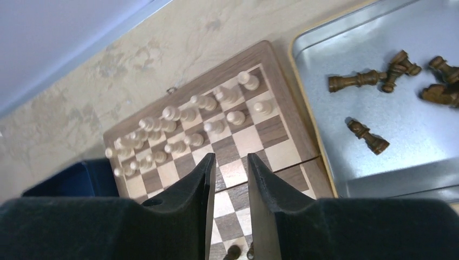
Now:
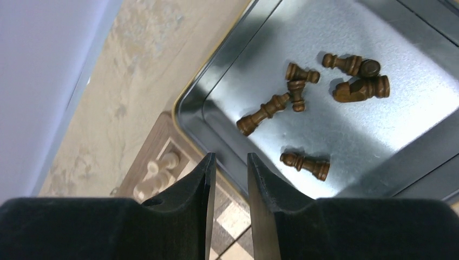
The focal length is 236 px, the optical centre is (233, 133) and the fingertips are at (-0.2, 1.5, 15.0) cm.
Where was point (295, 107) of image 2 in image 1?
[385, 87]
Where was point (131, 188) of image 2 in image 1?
[191, 95]
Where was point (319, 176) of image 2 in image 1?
[375, 149]
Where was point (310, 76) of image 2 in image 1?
[413, 68]
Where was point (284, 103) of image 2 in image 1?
[379, 79]
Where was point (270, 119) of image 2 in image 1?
[357, 88]
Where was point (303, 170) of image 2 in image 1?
[363, 140]
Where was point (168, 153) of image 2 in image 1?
[253, 75]
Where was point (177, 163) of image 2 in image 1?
[257, 87]
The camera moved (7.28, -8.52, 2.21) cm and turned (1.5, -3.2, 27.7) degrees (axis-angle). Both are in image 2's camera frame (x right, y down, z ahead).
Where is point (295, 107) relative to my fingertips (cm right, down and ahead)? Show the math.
Same point in image 1: (385, 87)
Lens distortion: small
Corrected for the turn = (385, 87) rotated by (-1.5, 3.2, -27.7) degrees = (363, 22)
Parallax in y = 22 - 107 = -85 px
Pixels from centre = 22 - 133 = -111 px
Depth = (focal length * move down - pixels from centre * move ahead) / parallax = (236 * (-8.52) - (-111) * 2.21) / (-85) = (-2010.72 - (-245.31)) / (-85) = -1765.41 / (-85) = 20.8 cm
Right of the camera = (x - centre x) * depth / focal length = (295 - 233) * 20.8 / 236 = 5.5 cm
Down from the camera = (y - centre y) * depth / focal length = (107 - 133) * 20.8 / 236 = -2.3 cm
From the fingertips = (right, down, depth) - fingertips = (5.5, -2.3, 20.8) - (-0.2, 1.5, 15.0) = (5.7, -3.8, 5.8) cm
Between the fingers? no
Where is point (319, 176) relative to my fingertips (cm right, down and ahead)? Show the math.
Same point in image 1: (375, 149)
Lens distortion: small
Corrected for the turn = (375, 149) rotated by (-1.5, 3.2, -27.7) degrees = (385, 82)
Parallax in y = 82 - 176 = -94 px
Pixels from centre = 82 - 133 = -51 px
Depth = (focal length * move down - pixels from centre * move ahead) / parallax = (236 * (-8.52) - (-51) * 2.21) / (-94) = (-2010.72 - (-112.71)) / (-94) = -1898.01 / (-94) = 20.2 cm
Right of the camera = (x - centre x) * depth / focal length = (319 - 233) * 20.2 / 236 = 7.4 cm
Down from the camera = (y - centre y) * depth / focal length = (176 - 133) * 20.2 / 236 = 3.7 cm
From the fingertips = (right, down, depth) - fingertips = (7.4, 3.7, 20.2) - (-0.2, 1.5, 15.0) = (7.6, 2.2, 5.2) cm
Between the fingers? no
